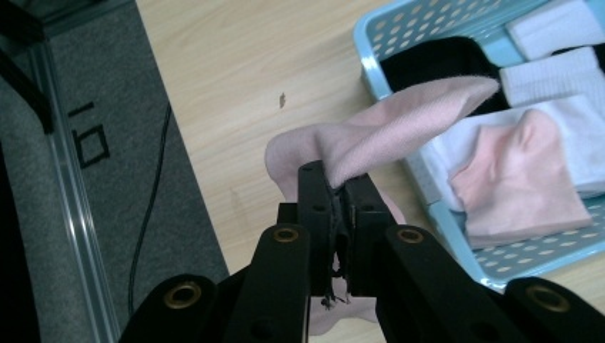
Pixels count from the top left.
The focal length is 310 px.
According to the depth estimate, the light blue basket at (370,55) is 225 millimetres from the camera.
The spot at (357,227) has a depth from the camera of 81 millimetres.
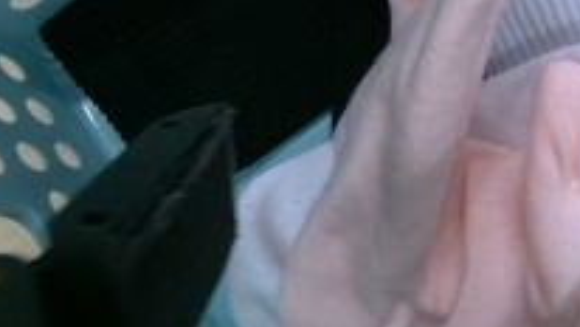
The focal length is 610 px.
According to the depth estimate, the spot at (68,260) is 69 millimetres from the camera.
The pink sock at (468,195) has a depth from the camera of 151 millimetres.
